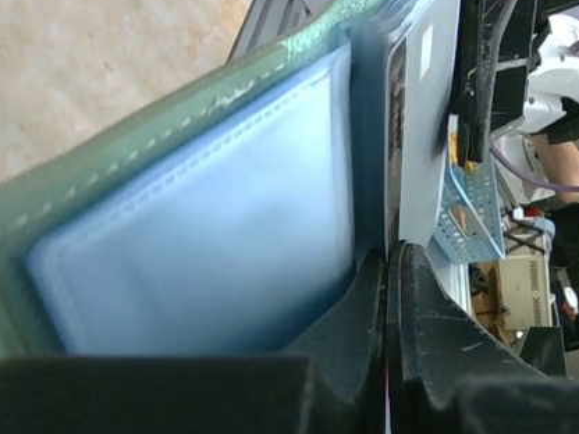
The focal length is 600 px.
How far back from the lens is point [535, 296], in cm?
299.2

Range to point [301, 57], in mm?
104

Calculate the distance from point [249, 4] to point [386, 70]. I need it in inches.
22.3

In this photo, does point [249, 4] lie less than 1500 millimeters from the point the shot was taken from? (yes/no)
Yes.

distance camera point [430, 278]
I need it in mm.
123

